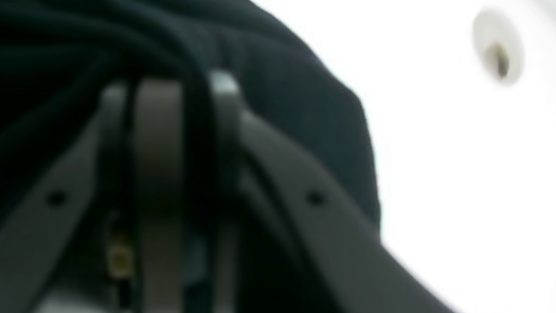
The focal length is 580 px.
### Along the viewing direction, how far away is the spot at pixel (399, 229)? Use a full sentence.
Judging by eye, the spot at pixel (399, 229) is 414 millimetres from the camera.

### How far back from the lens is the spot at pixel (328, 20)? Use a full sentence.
In this image, the depth of the spot at pixel (328, 20) is roughly 408 millimetres.

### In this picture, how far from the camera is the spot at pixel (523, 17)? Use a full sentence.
The distance from the camera to the spot at pixel (523, 17) comes out to 585 millimetres.

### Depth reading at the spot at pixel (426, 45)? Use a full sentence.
Relative to the camera, the spot at pixel (426, 45) sits at a depth of 475 millimetres.

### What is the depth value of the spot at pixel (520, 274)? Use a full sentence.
The estimated depth of the spot at pixel (520, 274) from the camera is 493 millimetres.

